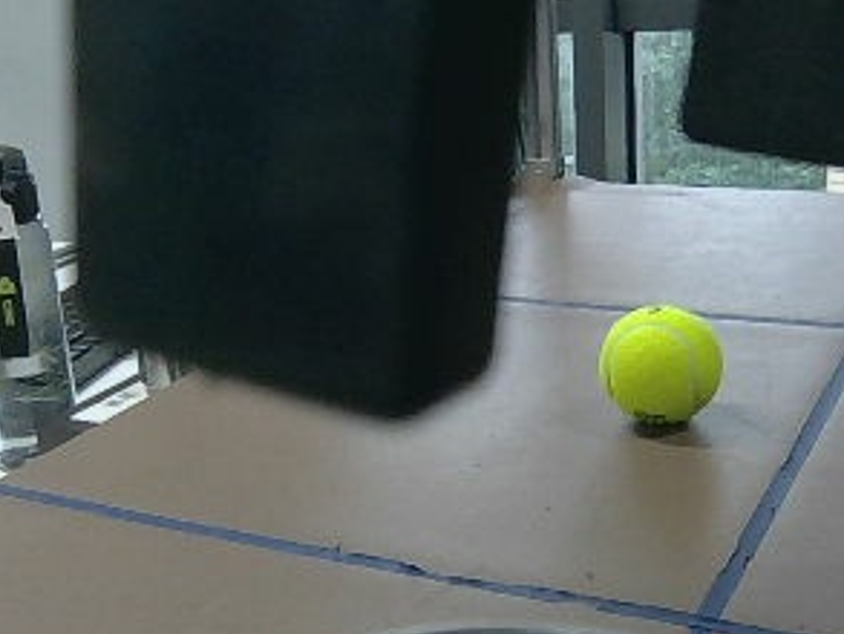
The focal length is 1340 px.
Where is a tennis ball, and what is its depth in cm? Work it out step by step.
Position in the image: (661, 353)
Edge pixels: (600, 365), (721, 365)
Span in the image = 721 − 600 = 121 px
Actual span ≈ 6.6 cm
Distance from the camera = focal length × actual span / span in the image = 1340 × 6.6 / 121 = 73.1 cm
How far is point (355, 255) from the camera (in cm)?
12.8
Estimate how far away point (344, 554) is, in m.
0.632
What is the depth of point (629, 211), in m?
1.256
